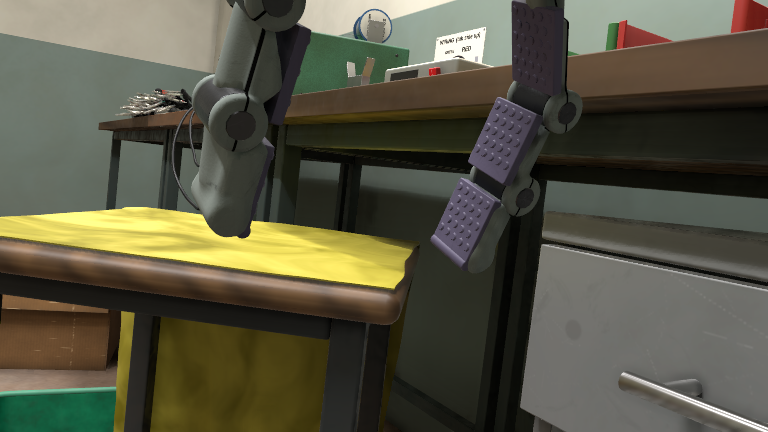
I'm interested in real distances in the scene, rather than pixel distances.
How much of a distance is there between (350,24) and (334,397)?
1812 mm

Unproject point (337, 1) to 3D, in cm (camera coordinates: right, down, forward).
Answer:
(-16.4, -75.7, 217.0)

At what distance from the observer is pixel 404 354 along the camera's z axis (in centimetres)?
167.4

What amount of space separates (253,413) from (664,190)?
705 millimetres

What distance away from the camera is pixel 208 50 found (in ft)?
11.262

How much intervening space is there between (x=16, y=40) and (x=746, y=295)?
11.143 feet

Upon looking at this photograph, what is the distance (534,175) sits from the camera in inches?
46.33

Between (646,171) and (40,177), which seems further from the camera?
(40,177)

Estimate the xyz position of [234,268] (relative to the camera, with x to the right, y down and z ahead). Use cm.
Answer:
(-10.4, 3.6, 42.6)

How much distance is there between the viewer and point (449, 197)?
61.08 inches

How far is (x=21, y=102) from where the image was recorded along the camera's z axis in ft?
9.836

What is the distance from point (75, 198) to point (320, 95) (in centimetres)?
290.5

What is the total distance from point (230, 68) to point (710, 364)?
0.324m

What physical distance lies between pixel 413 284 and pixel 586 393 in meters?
1.238

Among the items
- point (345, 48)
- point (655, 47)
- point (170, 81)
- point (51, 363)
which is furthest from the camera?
point (170, 81)

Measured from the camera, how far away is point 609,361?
16.16 inches

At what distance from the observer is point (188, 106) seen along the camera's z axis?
61.44 inches

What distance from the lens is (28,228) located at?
1.654ft

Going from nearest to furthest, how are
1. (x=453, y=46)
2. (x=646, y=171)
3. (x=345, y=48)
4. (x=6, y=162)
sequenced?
(x=345, y=48) → (x=646, y=171) → (x=453, y=46) → (x=6, y=162)

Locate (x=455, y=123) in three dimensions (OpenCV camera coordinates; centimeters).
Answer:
(6.6, -8.5, 56.4)

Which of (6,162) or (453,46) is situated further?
(6,162)

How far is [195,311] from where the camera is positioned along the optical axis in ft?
1.468

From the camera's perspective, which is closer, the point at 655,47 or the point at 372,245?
the point at 655,47
